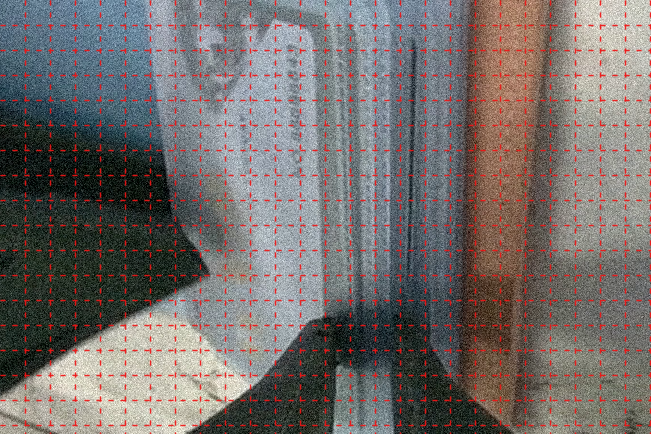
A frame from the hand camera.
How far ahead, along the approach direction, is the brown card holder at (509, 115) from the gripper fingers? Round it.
2 cm
